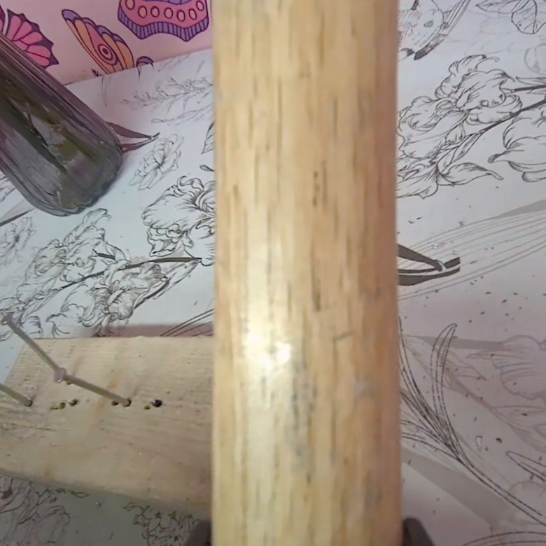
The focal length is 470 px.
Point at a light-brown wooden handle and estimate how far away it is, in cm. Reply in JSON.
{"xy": [306, 494], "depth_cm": 7.7}
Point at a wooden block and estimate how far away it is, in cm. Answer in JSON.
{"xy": [77, 442], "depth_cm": 25.8}
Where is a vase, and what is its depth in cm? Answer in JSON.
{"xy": [54, 147], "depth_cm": 42.2}
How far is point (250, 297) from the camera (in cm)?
8.0
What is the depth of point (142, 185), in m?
0.444
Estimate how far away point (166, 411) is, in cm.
24.5
